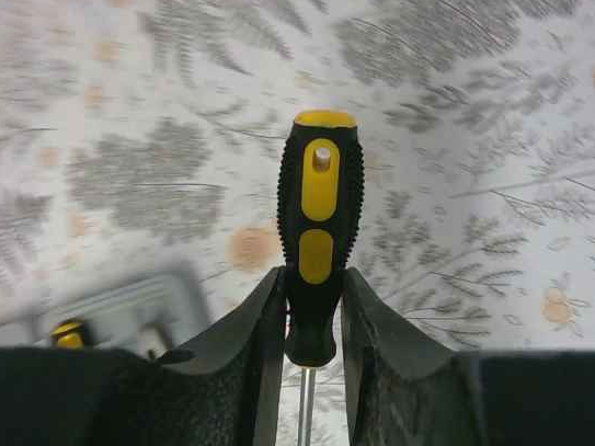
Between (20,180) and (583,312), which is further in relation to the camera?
(20,180)

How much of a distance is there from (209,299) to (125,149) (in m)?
0.13

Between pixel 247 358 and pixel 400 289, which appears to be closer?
pixel 247 358

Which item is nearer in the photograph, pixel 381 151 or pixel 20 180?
pixel 381 151

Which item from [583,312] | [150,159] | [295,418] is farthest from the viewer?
[150,159]

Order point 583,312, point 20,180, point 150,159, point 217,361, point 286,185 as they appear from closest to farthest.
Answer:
point 217,361, point 286,185, point 583,312, point 150,159, point 20,180

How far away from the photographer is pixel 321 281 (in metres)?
0.13

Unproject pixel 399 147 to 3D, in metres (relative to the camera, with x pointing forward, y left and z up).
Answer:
(0.262, -0.063, 0.046)

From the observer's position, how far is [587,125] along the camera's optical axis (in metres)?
0.23

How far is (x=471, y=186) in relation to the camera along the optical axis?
0.25 m

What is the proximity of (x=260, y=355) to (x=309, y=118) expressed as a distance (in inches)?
2.53

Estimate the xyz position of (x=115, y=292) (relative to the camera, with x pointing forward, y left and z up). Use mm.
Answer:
(298, 124, -47)

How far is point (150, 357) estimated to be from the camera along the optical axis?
283 millimetres

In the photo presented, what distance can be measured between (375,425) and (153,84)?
0.971 feet

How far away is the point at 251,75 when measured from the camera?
28.8 centimetres

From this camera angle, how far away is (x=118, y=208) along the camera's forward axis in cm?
31.9

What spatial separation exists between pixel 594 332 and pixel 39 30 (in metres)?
0.44

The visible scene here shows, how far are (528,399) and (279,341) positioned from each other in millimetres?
99

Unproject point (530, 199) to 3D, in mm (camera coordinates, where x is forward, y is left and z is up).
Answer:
(241, -135, 13)

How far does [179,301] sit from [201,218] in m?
0.06

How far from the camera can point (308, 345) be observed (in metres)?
0.14

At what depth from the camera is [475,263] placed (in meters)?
0.25

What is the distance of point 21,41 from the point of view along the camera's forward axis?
1.127 feet
